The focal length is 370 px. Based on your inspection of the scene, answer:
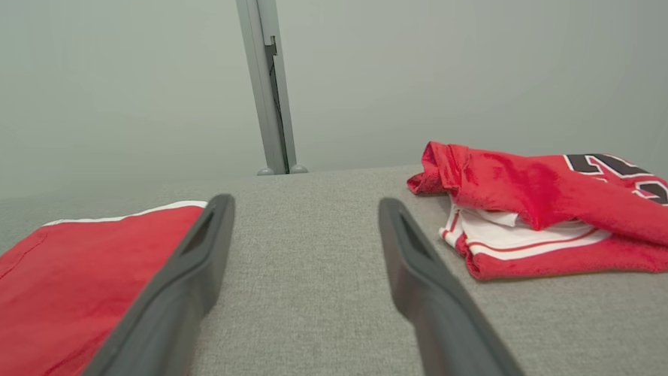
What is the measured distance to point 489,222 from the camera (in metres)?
0.32

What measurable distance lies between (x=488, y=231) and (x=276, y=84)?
1.743ft

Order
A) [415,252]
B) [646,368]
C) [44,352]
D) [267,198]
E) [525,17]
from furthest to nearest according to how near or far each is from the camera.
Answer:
[525,17]
[267,198]
[646,368]
[44,352]
[415,252]

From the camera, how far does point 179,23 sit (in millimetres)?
650

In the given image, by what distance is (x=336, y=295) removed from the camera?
10.49 inches

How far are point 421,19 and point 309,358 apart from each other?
0.60 meters

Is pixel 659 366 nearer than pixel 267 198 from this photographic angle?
Yes

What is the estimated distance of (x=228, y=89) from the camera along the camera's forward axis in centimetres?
70.4

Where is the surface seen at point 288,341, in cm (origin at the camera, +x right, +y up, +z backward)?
(-2.9, -9.8, -23.4)

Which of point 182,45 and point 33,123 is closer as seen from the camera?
point 182,45

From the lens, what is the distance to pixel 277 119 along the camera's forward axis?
29.44 inches

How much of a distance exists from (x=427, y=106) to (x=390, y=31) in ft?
0.51

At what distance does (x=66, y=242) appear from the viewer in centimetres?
26.9

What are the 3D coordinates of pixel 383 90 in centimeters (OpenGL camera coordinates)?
(9.3, 18.5, -70.2)

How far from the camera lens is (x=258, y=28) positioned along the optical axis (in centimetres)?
65.7

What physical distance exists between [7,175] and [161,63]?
51.0 cm

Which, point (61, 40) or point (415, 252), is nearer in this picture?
point (415, 252)

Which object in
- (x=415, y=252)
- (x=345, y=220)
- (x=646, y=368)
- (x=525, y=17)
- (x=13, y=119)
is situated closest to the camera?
(x=415, y=252)

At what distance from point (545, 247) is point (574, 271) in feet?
0.08

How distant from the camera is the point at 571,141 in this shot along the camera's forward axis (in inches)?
28.97

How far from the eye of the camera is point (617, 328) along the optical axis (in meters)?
0.23

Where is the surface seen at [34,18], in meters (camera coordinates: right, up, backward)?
(-0.567, 0.323, -0.649)

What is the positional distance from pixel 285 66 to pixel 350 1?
0.16 meters
